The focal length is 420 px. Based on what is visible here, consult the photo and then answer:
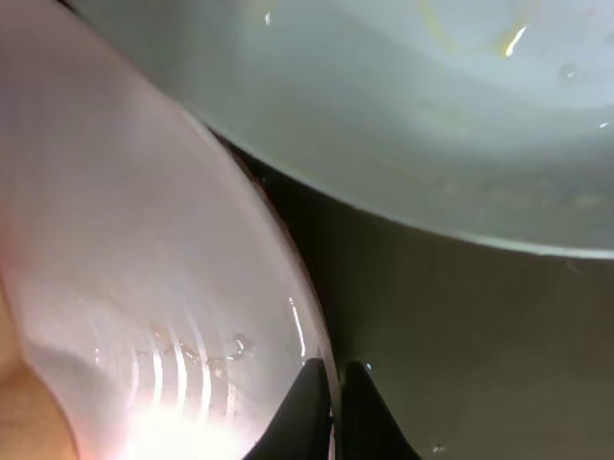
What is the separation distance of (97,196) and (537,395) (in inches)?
4.68

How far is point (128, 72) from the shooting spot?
9.6 cm

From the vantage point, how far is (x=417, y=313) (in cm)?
9.5

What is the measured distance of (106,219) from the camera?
0.112 meters

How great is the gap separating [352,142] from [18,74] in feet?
0.277

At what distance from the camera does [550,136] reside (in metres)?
0.075

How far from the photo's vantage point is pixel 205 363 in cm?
11.7

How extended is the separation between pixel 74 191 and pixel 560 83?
0.115 m

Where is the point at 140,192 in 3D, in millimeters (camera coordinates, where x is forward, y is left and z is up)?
(106, 41, 9)

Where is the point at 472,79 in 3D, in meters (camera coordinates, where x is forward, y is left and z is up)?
(0.075, -0.031, 0.028)

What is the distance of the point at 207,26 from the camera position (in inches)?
3.49

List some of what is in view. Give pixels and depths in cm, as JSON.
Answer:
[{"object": "tray floor", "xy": [543, 345], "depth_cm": 8.8}]

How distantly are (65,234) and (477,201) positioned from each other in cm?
10.7

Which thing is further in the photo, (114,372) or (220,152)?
(114,372)

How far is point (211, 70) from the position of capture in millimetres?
91

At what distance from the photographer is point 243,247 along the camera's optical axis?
0.333 ft

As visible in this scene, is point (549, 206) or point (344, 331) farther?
point (344, 331)

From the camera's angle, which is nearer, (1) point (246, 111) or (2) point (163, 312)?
(1) point (246, 111)
